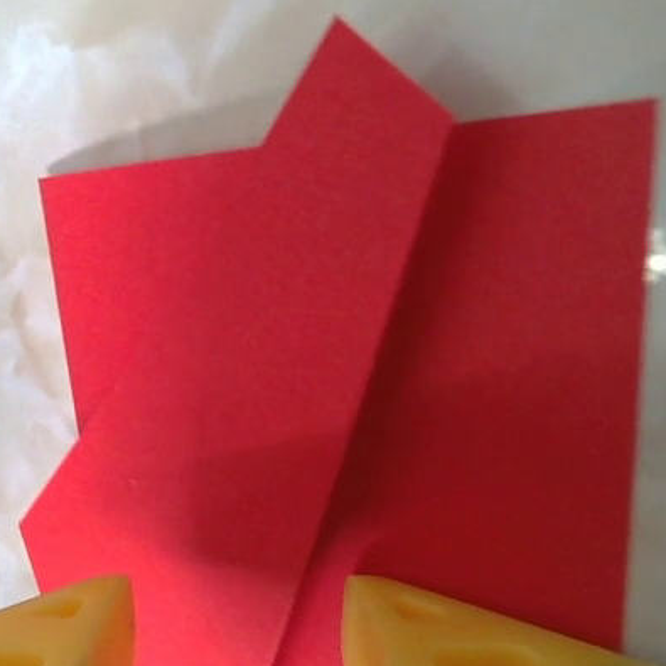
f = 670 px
To aim the arm at the red paper @ 196,479, jog it 0.007 meters to the left and 0.009 meters up.
Along the tool axis, the red paper @ 196,479 sits beyond the tool tip by 0.018 meters.
